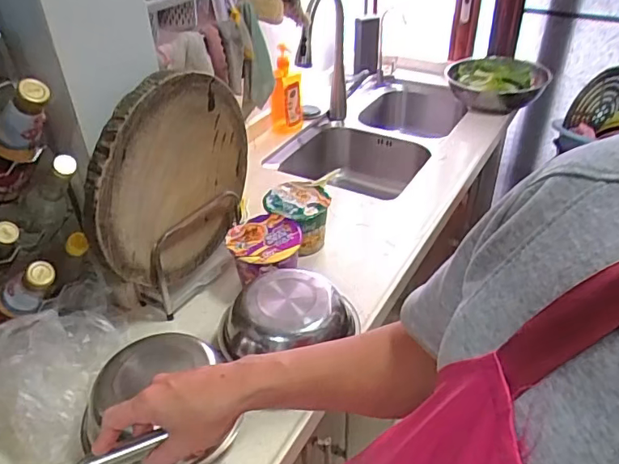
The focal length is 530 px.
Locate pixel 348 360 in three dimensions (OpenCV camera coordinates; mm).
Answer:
(36, 121, 496)

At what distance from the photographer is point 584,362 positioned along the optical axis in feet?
0.743

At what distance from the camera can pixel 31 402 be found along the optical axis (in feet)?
2.459

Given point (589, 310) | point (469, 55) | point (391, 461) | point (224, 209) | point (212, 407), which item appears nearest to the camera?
point (589, 310)

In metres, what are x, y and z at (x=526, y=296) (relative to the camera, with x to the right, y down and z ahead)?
(0.112, 0.033, 0.274)

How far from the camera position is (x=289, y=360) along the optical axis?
1.625 ft

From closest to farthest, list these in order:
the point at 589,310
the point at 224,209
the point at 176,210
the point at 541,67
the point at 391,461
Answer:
the point at 589,310 → the point at 391,461 → the point at 176,210 → the point at 224,209 → the point at 541,67

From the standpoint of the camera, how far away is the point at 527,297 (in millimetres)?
273

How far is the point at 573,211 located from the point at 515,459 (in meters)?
0.129

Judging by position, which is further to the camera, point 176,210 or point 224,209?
point 224,209

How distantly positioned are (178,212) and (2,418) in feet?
1.356

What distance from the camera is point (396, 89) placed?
6.951ft

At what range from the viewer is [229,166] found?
1.031m

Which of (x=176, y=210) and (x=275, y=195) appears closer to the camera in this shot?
(x=176, y=210)

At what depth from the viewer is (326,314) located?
2.683ft

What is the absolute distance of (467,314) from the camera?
31.5cm

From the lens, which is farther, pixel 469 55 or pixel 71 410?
pixel 469 55

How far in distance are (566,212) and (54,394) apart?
771mm

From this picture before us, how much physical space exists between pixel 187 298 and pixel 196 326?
0.055m

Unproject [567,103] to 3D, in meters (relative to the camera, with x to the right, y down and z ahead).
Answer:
(0.920, -0.460, 1.894)

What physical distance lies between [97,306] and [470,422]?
0.785 metres

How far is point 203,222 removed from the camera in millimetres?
1003

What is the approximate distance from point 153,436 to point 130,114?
45.6 centimetres
